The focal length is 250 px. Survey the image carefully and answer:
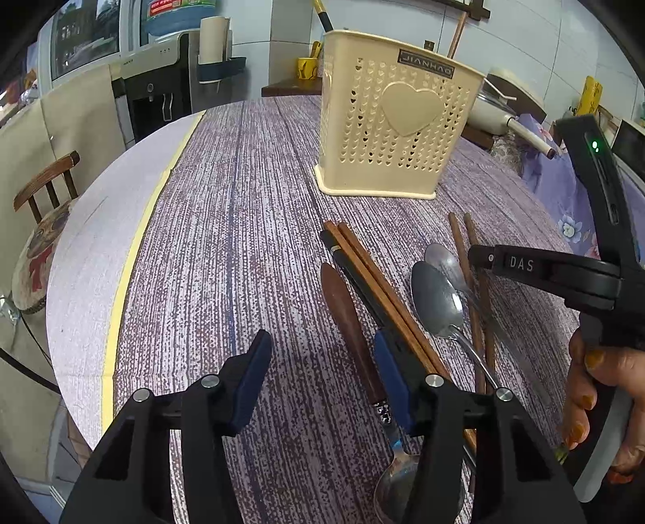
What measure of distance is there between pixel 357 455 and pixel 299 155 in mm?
304

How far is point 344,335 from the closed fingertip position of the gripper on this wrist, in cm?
1.7

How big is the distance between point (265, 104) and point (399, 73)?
16.90 inches

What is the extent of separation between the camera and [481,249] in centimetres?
17.2

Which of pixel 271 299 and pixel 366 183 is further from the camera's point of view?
pixel 366 183

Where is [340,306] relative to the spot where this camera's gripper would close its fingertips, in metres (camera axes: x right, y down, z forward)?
(0.011, -0.013, 0.018)

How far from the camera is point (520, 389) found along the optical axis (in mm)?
119

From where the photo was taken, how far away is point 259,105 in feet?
1.473

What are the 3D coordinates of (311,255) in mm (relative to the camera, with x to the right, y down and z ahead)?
(-9, -11, 180)

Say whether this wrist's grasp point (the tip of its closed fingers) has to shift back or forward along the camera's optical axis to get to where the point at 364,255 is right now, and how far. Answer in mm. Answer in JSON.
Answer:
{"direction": "forward", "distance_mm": 47}

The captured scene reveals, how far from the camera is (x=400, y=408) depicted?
69mm

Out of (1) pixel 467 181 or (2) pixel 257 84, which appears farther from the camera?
(2) pixel 257 84

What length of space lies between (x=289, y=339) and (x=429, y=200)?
21.2cm

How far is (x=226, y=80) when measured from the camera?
0.611 m

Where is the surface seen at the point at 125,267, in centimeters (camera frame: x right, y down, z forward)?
(-16.2, -0.3, 15.5)

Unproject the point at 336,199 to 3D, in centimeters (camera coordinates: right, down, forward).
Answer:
(1.3, -6.7, 22.9)

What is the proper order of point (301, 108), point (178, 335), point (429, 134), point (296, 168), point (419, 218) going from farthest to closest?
point (301, 108) > point (296, 168) > point (419, 218) > point (429, 134) > point (178, 335)

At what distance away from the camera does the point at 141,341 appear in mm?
122

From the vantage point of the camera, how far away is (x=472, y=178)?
0.314m

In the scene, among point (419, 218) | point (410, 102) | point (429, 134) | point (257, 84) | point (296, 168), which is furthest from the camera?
point (257, 84)

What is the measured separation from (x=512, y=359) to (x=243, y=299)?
0.198 metres

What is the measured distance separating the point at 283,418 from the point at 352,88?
22.1cm

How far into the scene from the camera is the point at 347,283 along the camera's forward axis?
6.58 inches

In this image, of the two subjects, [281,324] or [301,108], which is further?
[301,108]

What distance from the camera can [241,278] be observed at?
0.162 metres

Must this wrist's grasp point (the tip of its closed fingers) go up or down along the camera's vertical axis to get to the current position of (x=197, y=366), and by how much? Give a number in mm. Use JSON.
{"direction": "down", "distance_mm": 20}

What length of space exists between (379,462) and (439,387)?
2.71 inches
